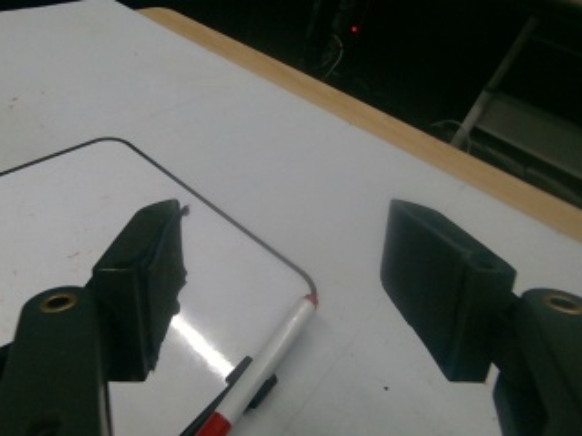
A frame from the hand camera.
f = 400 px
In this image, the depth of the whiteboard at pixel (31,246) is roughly 21 centimetres.
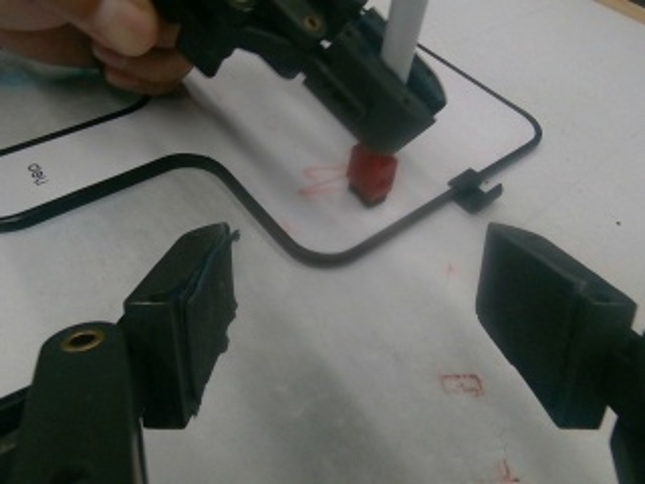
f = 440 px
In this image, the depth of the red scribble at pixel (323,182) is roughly 19 centimetres.
